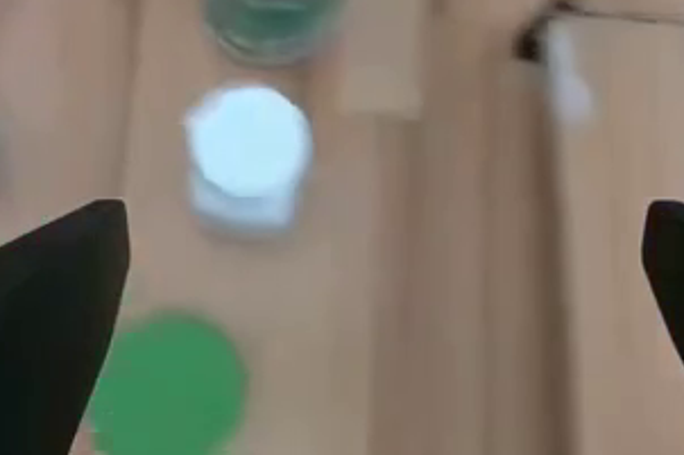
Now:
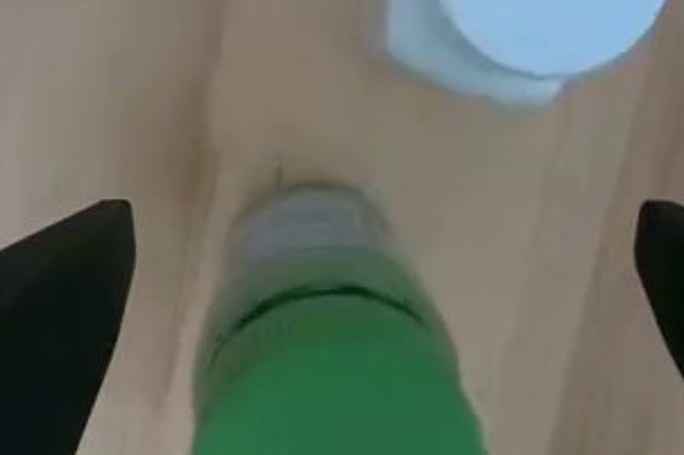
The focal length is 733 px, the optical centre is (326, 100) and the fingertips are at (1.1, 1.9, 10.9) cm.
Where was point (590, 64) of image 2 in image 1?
[276, 187]
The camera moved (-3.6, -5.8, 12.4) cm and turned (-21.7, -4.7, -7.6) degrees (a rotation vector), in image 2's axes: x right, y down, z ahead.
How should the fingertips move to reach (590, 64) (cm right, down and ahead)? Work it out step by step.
Same point in image 1: (276, 187)
Lens distortion: small
With the camera's turn undone = (276, 187) rotated by (21.7, 4.7, 7.6) degrees = (344, -98)
Shift in x = 344 − 590 = -246 px
Pixels from centre = 344 − 326 = 18 px
Depth = (focal length × move right − pixels from centre × move ahead) / shift = (733 × (-3.6) − 18 × 12.4) / (-246) = (-2638.8 − 223.2) / (-246) = -2862 / (-246) = 11.6 cm
Right of the camera = (x − centre x) × depth / focal length = (590 − 326) × 11.6 / 733 = 4.2 cm
Down from the camera = (y − centre y) × depth / focal length = (64 − 100) × 11.6 / 733 = -0.6 cm
Offset = (right, down, depth) − fingertips = (4.2, -0.6, 11.6) − (1.1, 1.9, 10.9) = (3.1, -2.5, 0.7) cm
Between the fingers? no
